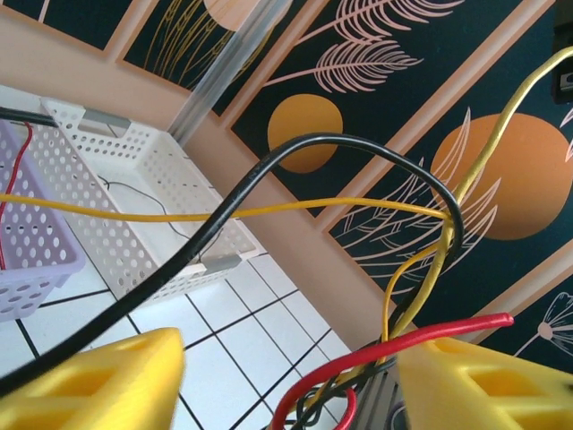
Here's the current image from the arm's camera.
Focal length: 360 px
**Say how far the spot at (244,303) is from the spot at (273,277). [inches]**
approximately 5.5in

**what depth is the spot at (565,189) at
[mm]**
approximately 599mm

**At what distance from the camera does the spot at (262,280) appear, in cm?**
approximately 65.0cm

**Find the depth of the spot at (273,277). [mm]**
approximately 692mm

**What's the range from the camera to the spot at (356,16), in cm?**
approximately 73.3cm

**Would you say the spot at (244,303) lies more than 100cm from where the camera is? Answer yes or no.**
no

